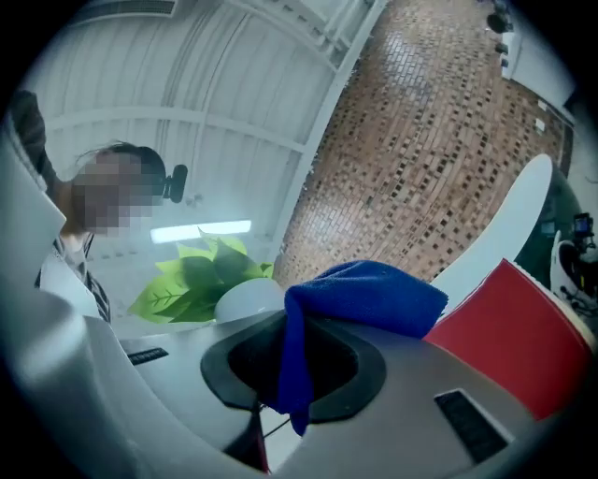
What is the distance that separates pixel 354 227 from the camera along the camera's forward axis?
5.076 feet

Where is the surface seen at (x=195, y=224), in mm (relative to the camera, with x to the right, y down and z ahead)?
(-1211, -157, 1491)

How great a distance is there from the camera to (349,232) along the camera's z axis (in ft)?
5.23

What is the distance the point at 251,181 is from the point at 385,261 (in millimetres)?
2086

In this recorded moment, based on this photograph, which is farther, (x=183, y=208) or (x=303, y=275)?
(x=303, y=275)

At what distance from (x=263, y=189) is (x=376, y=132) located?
1785 millimetres

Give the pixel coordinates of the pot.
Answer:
(248,297)

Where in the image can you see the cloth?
(365,300)

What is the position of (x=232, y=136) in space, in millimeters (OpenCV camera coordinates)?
(-819, -1299, 1484)

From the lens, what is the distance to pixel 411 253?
3.675ft

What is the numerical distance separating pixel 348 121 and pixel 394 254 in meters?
1.64

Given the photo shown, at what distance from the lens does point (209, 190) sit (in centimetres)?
172.6

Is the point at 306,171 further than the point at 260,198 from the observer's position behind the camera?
No

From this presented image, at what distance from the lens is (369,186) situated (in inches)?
53.39

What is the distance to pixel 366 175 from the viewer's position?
1.36 m

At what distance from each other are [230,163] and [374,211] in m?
1.89

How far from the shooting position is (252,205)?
2.31 metres

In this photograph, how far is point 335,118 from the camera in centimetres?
149.8

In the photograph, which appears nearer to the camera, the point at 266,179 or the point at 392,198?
the point at 392,198
